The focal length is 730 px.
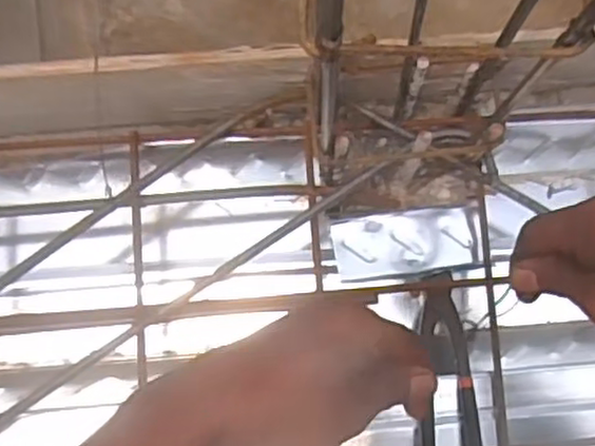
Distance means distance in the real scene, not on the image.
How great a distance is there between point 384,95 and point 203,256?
0.801 feet

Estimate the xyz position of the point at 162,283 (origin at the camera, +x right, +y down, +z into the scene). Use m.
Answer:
(-0.132, 0.061, 0.743)

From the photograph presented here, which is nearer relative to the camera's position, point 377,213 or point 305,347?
point 305,347

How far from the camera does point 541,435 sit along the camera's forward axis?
25.82 inches

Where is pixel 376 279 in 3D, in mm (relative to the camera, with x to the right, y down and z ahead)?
(73, 53, 664)

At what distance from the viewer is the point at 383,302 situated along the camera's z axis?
0.823m

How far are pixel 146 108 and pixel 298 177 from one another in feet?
0.479

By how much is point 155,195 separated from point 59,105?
0.345ft

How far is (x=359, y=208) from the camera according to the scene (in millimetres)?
709

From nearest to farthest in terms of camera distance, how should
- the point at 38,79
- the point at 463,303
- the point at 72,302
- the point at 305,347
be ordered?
the point at 305,347, the point at 38,79, the point at 463,303, the point at 72,302

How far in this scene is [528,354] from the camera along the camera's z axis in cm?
63.8

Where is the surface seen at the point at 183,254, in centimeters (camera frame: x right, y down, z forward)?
(-11.4, 3.3, 75.3)

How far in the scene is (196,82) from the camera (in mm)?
619

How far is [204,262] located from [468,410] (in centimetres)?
31.0

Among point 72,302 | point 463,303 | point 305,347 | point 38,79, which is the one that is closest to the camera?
point 305,347

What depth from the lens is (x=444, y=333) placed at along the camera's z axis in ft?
2.124

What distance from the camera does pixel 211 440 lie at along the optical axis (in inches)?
11.51

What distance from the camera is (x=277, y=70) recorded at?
0.634 meters

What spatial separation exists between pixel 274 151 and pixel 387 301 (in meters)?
0.250

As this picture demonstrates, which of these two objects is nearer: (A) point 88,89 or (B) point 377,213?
(A) point 88,89

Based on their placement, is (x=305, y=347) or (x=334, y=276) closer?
(x=305, y=347)

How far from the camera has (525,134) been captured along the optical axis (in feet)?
2.197

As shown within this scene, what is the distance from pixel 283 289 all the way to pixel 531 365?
0.773 ft
